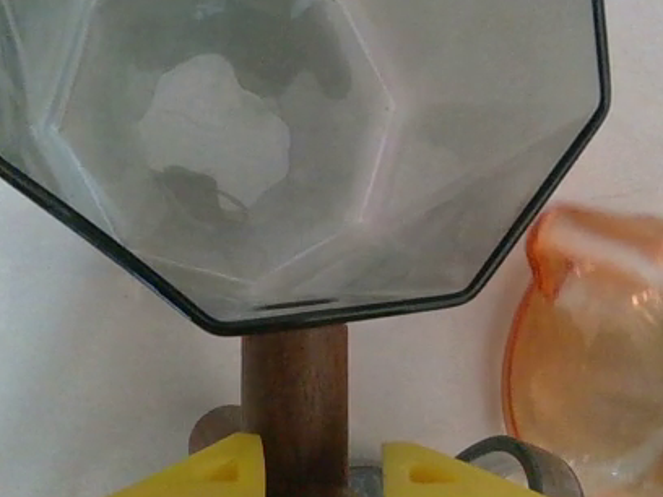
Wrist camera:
Operator: is the spot at pixel x=407, y=453 closer than 10 cm to the camera
Answer yes or no.
Robot: yes
Operator: What's the range from the camera to the spot at pixel x=273, y=83? A rough figure will do.
Robot: Roughly 18 cm from the viewpoint.
Operator: If you stretched a string from the spot at pixel x=340, y=418 straight to the spot at pixel x=273, y=83, how long would it be? A rough figure will do.
Robot: Just about 11 cm.
Operator: What's the z-distance of the spot at pixel x=337, y=133 from the camera? A rough figure will do.
Robot: It's about 18 cm away.
Operator: Which is closer to where the photo was taken from, the spot at pixel x=340, y=418 or the spot at pixel x=512, y=291?
Robot: The spot at pixel x=340, y=418.
Operator: How much distance separates the camera from the spot at pixel x=239, y=164? A rough figure will do.
Robot: The depth is 17 cm.
Operator: Looking at this photo, what's the depth of the spot at pixel x=189, y=135? A rough figure will do.
Robot: Approximately 17 cm.
